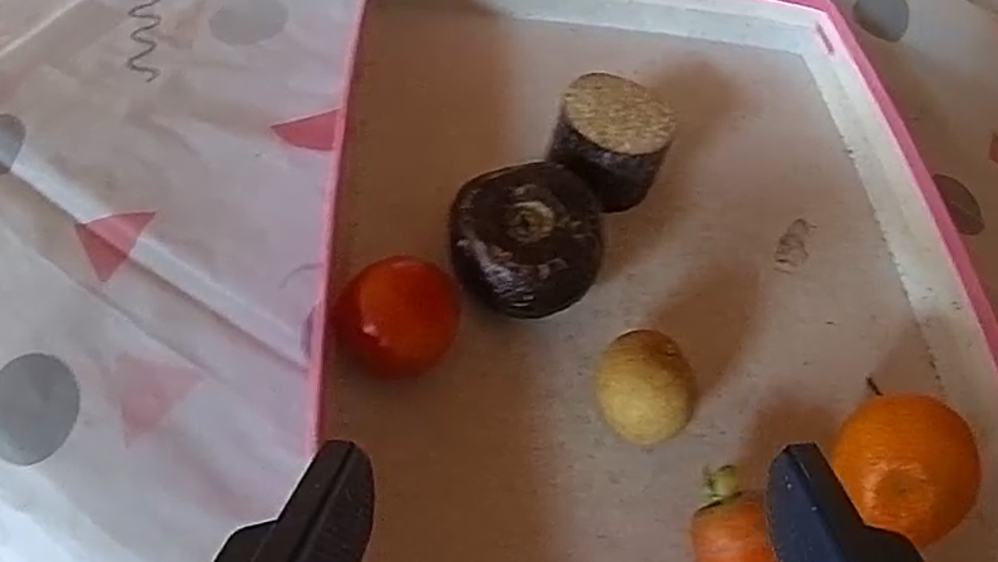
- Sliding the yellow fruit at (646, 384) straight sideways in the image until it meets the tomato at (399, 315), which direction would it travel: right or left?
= left
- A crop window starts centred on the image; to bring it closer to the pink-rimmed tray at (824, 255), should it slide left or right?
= right
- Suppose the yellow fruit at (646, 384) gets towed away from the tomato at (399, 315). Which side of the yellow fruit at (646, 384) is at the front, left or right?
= right
